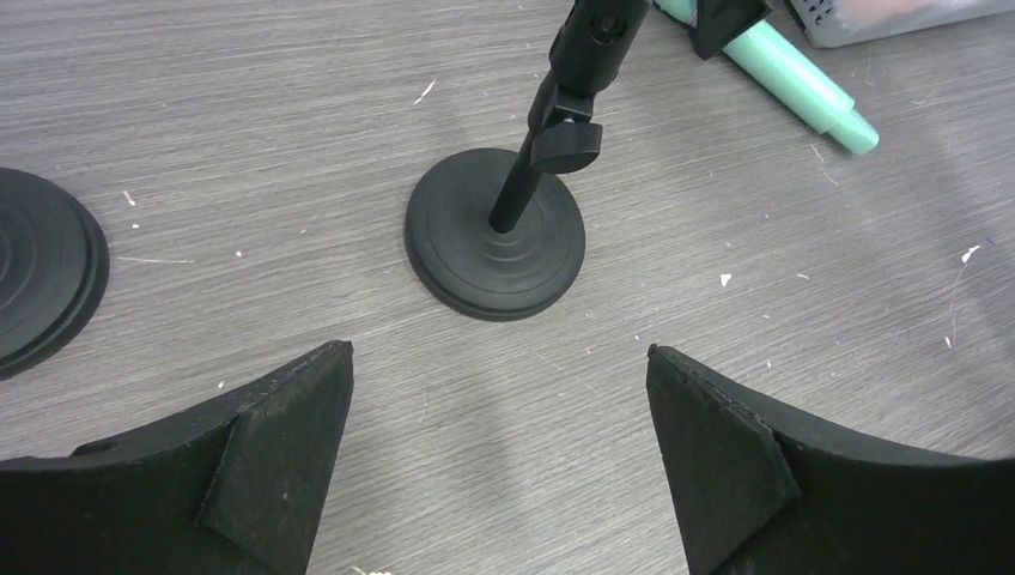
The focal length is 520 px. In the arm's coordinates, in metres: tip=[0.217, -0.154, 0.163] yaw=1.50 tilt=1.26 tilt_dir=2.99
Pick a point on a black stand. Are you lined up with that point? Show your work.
Black stand: at (54, 252)
Spot straight below the gripper: (440, 419)
Offset right in the picture ≈ -0.197 m
Offset up in the picture ≈ 0.072 m
Picture right, in the arm's axes = (cos(yaw), sin(yaw)) = (cos(1.50), sin(1.50)) = (0.071, 0.997)
Picture up, in the arm's axes = (-sin(yaw), cos(yaw)) = (-0.997, 0.071)
Move = offset right × picture right + offset up × picture up = -0.197 × (0.071, 0.997) + 0.072 × (-0.997, 0.071) = (-0.086, -0.191) m
New position = tip + move = (0.217, -0.154) + (-0.086, -0.191) = (0.131, -0.345) m
Distance to move = √((-0.086)² + (-0.191)²) = 0.209 m
Lined up (within 0.02 m)? 0.209 ≥ 0.02, so no
